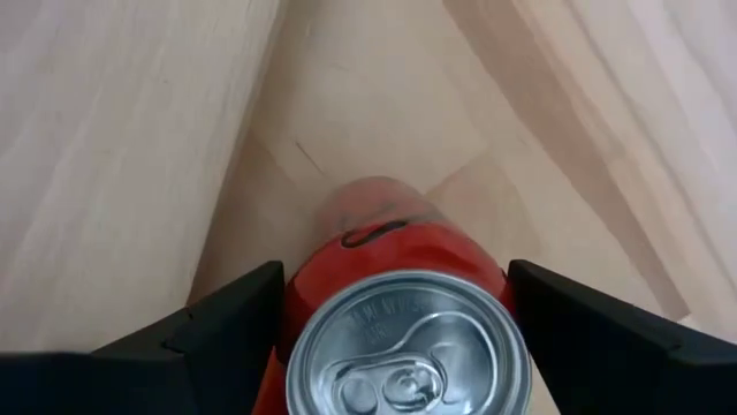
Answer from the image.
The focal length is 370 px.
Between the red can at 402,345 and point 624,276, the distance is 191 millimeters.
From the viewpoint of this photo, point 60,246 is 151 millimeters away.
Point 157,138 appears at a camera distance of 144 millimeters.
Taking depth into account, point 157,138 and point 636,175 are 233 millimeters apart.
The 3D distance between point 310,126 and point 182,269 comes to 88 millimeters.
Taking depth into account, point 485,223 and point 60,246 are 196 millimeters apart.
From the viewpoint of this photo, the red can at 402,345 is 79 millimeters away.
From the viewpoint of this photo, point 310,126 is 186 millimeters away.
